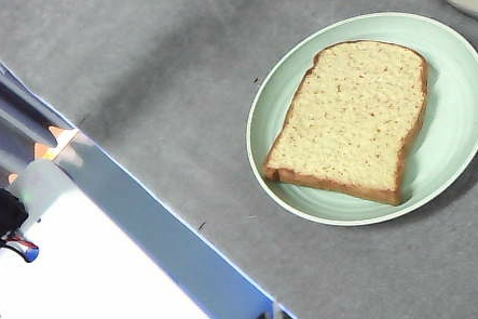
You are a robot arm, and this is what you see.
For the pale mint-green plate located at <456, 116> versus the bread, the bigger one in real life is the pale mint-green plate.
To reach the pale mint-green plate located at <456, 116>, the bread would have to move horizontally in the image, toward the right.
